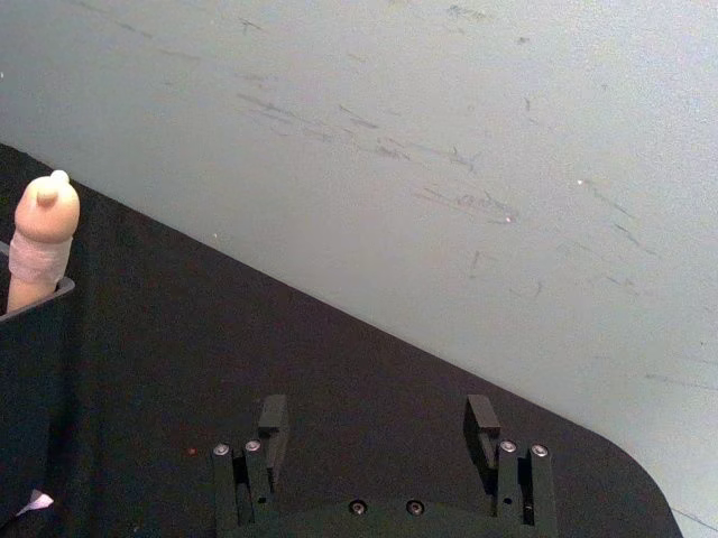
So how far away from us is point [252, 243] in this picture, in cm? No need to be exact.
46

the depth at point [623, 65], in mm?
319

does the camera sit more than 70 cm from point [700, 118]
no

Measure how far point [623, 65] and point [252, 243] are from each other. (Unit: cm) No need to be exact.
36

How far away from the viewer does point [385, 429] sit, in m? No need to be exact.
0.34

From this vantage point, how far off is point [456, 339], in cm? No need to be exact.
43

